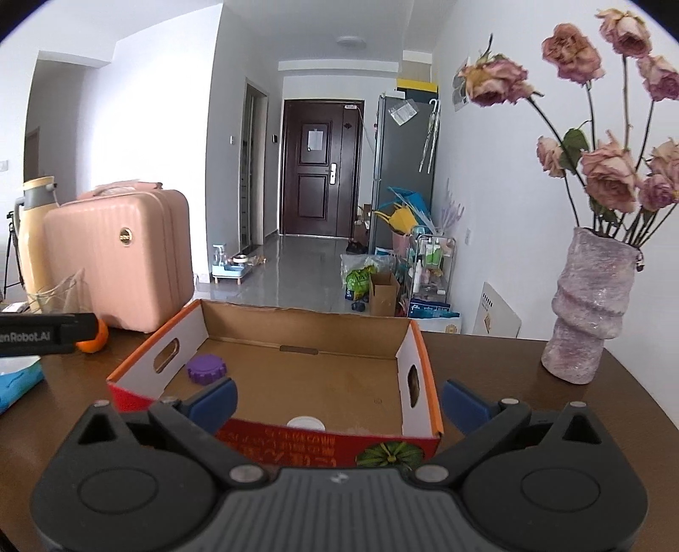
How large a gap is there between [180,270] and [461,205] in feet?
5.849

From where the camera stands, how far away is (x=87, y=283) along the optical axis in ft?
1.381

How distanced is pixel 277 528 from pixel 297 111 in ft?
16.103

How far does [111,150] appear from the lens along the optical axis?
223.6cm

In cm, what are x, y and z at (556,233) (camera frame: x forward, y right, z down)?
(78.9, 66.4, -22.4)

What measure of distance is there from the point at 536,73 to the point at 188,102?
2.584 metres

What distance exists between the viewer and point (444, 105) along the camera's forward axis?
218.2 centimetres

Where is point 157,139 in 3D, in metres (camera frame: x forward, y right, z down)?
(2.201, -1.659, -1.512)

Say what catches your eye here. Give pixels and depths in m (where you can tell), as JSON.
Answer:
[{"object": "open cardboard box", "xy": [306, 331], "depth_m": 0.457}, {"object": "white round lid", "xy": [306, 423]}, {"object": "orange", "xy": [96, 343]}, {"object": "pink case", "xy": [119, 259], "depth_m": 0.401}, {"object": "purple gear-shaped cap", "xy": [207, 368], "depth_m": 0.380}]

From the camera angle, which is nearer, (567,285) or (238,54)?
(567,285)

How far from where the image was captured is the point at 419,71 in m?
2.696

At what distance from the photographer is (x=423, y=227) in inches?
84.65

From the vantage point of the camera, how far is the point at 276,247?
4.031m

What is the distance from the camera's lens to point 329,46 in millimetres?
2880

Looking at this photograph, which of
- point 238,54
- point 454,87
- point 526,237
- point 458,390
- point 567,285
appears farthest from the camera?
point 238,54

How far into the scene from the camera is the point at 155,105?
6.781 ft

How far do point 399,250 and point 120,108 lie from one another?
120.69 inches

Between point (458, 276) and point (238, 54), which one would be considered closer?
point (458, 276)
